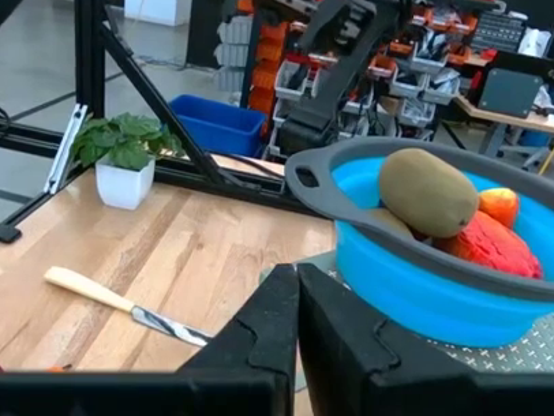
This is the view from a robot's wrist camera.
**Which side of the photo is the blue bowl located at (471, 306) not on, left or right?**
left

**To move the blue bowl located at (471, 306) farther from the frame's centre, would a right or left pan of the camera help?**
left

